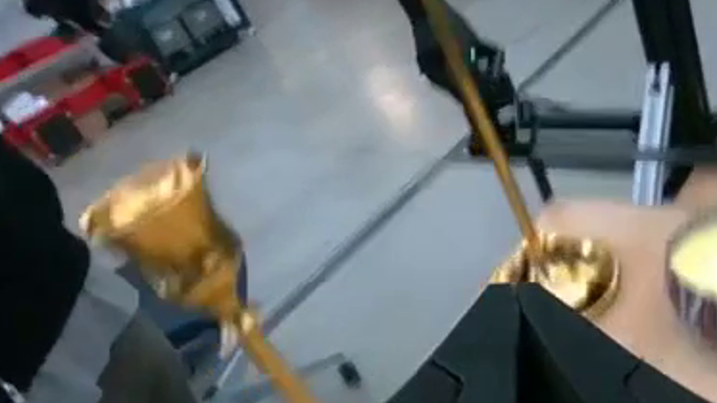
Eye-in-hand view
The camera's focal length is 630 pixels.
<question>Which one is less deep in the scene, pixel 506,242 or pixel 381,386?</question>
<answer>Pixel 381,386.</answer>
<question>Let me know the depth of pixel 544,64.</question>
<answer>278 centimeters.</answer>
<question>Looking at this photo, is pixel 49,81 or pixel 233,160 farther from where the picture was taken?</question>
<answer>Pixel 49,81.</answer>
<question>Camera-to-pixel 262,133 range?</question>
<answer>373 centimeters.</answer>
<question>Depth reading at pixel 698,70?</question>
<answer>50 centimeters.</answer>
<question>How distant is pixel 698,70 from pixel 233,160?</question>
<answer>322 centimeters.</answer>
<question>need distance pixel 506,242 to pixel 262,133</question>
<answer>219 centimeters.</answer>
